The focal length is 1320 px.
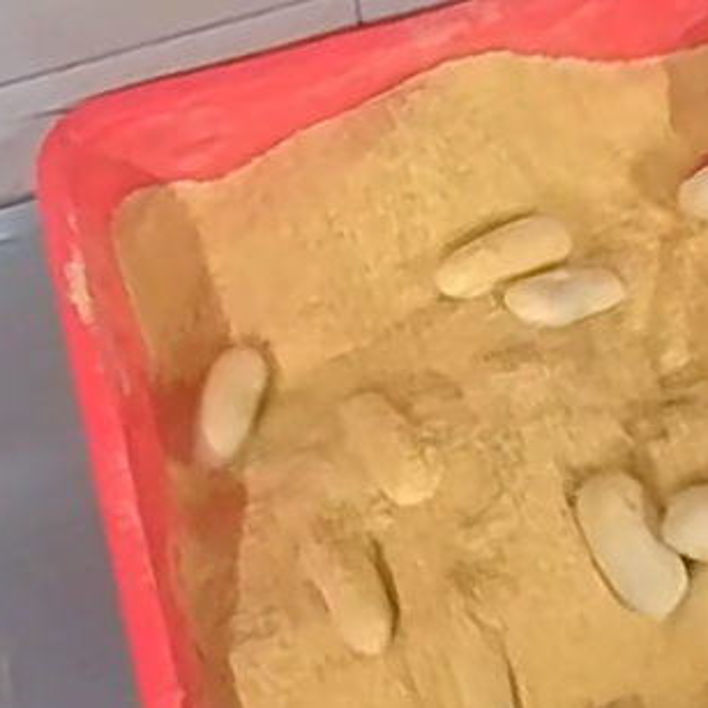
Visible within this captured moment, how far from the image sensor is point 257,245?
717 millimetres

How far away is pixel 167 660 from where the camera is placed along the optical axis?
57.0cm

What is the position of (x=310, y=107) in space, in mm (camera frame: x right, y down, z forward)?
(-22, -130, 701)

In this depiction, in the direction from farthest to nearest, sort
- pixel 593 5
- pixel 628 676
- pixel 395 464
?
pixel 593 5 > pixel 395 464 > pixel 628 676

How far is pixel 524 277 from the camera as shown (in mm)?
646

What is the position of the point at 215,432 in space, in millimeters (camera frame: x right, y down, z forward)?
(-69, 40, 667)

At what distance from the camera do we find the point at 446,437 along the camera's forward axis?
1.962 feet

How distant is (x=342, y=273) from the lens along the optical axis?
693 mm

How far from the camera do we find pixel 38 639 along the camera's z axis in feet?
2.317

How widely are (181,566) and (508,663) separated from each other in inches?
6.97

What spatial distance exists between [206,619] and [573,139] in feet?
1.034

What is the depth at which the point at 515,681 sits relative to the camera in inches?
21.55

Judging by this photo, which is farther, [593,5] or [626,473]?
[593,5]

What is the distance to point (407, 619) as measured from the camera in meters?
0.579

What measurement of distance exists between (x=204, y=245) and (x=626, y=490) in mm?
286

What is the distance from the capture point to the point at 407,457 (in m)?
0.601

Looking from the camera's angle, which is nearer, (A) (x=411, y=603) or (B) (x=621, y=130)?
(A) (x=411, y=603)

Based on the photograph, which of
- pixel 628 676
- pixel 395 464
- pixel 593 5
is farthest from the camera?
pixel 593 5

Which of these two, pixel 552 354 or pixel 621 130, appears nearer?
pixel 552 354

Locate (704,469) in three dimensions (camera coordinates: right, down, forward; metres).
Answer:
(0.157, 0.052, 0.579)

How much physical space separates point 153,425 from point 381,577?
160mm

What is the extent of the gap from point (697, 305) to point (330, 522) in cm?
21.8

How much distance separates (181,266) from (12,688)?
0.237 metres
